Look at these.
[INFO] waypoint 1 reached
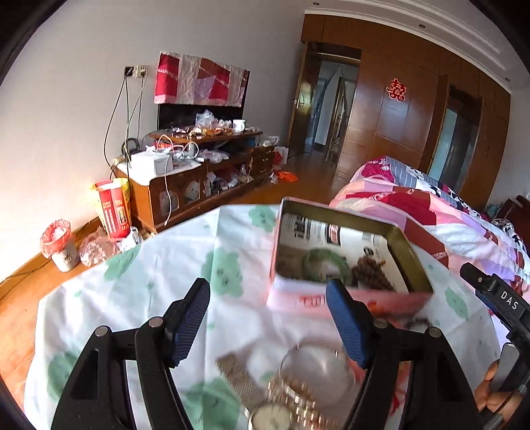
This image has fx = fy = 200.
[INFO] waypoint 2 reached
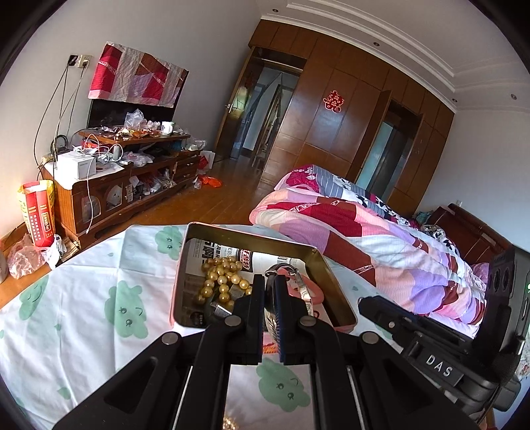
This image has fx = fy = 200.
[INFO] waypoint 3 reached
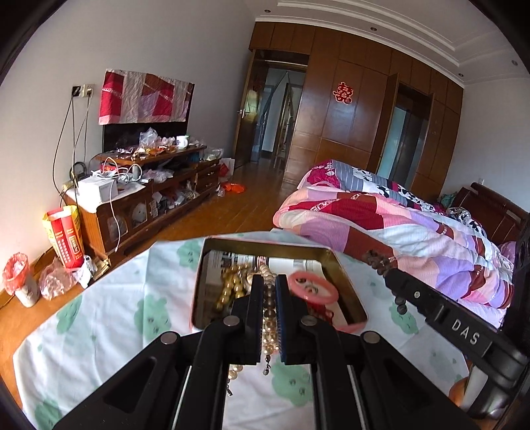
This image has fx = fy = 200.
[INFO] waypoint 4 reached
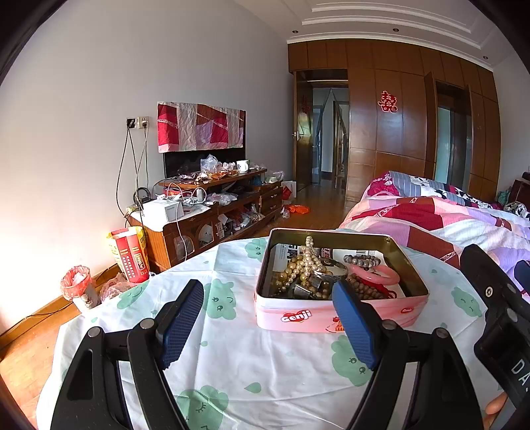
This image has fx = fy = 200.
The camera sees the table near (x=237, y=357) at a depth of sixteen centimetres.
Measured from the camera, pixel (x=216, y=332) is nineteen centimetres away.
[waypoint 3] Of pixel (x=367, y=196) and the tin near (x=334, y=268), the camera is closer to the tin near (x=334, y=268).
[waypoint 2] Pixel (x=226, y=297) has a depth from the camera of twenty centimetres.
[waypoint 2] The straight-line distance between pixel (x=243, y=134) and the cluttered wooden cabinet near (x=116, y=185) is three hundred twenty-six centimetres.
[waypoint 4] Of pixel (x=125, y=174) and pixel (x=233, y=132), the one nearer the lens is pixel (x=125, y=174).
